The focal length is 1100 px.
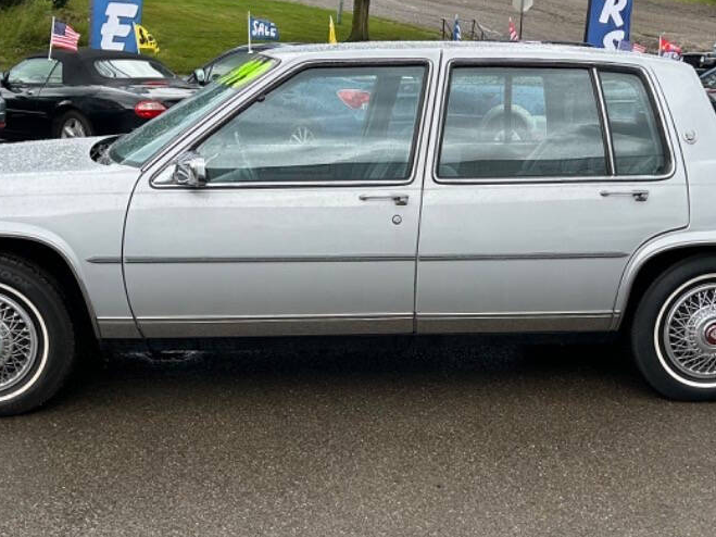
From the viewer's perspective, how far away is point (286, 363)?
5.86 m

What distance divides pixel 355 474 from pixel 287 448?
40 centimetres

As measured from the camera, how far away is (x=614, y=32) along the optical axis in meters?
21.6

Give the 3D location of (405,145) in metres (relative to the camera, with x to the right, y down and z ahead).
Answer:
(0.21, -0.55, 4.95)

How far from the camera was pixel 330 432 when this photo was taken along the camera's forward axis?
486 centimetres

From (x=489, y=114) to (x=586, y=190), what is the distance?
0.56m

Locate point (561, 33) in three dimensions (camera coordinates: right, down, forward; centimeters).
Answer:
(809, -934, 4436)

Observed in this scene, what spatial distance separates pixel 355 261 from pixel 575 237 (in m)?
1.00

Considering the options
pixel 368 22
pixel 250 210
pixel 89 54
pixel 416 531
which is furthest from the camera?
pixel 368 22

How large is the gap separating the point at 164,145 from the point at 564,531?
7.81 feet

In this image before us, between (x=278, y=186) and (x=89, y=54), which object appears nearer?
(x=278, y=186)

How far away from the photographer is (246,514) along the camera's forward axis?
13.2ft

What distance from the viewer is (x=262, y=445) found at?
4.69 meters

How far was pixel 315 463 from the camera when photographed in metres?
4.50

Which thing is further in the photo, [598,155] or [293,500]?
[598,155]

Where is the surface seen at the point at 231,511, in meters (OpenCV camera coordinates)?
(-0.47, 0.90, 4.04)

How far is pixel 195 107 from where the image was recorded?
5157 millimetres

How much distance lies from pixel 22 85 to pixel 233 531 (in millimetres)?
11906

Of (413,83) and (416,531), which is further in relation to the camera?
(413,83)

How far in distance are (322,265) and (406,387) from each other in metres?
0.98

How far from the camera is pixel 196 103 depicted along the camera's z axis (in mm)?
5208

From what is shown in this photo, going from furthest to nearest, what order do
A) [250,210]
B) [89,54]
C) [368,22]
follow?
[368,22], [89,54], [250,210]

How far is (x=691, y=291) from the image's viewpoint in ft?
17.0
